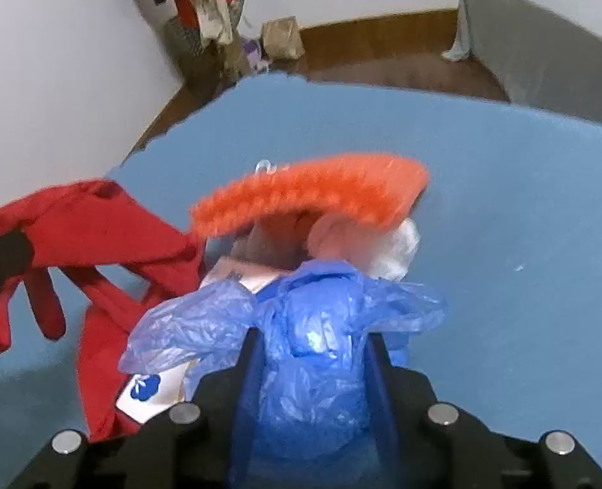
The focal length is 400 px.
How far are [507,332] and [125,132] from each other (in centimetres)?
141.8

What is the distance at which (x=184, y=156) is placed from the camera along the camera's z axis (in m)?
0.419

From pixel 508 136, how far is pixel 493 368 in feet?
0.724

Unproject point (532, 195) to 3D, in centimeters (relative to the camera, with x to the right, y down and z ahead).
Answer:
(16.4, -3.5, 24.4)

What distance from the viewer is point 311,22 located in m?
2.088

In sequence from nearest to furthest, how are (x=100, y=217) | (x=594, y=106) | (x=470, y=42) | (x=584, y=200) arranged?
1. (x=100, y=217)
2. (x=584, y=200)
3. (x=594, y=106)
4. (x=470, y=42)

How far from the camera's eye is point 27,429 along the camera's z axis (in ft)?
0.661

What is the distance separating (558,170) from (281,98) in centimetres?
33.5

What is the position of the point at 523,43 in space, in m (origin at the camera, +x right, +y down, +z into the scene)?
(0.751, -0.690, 1.061)

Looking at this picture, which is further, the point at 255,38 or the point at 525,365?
the point at 255,38

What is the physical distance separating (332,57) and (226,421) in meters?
2.247

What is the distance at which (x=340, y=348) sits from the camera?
111 millimetres

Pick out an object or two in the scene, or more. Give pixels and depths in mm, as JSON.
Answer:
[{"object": "crumpled blue plastic bag", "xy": [312, 390], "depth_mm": 105}, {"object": "red cloth", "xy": [101, 222], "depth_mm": 156}]

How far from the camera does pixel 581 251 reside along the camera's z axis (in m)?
0.200

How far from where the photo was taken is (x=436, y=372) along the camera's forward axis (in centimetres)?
17.8

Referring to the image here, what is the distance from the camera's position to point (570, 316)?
0.174 m

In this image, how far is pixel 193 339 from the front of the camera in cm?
11.9

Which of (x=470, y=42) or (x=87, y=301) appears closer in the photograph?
(x=87, y=301)
